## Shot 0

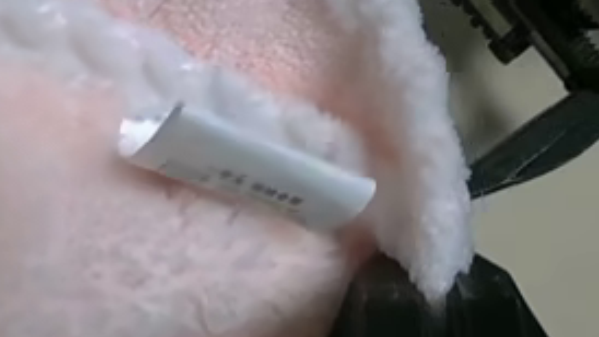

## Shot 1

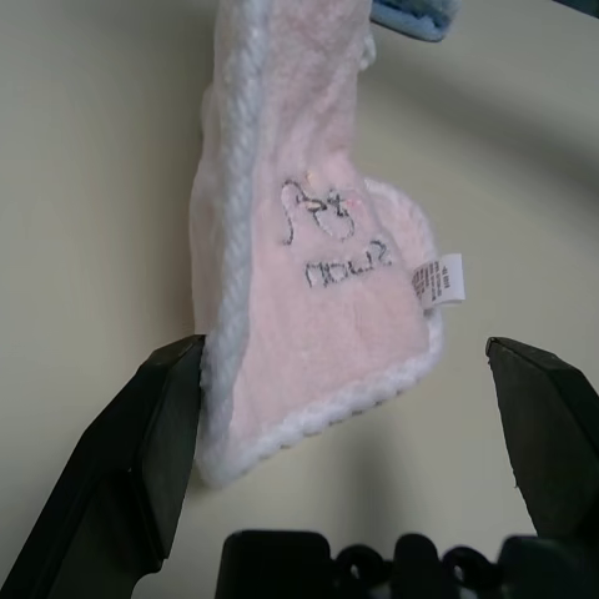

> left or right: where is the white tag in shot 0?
left
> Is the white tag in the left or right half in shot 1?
right
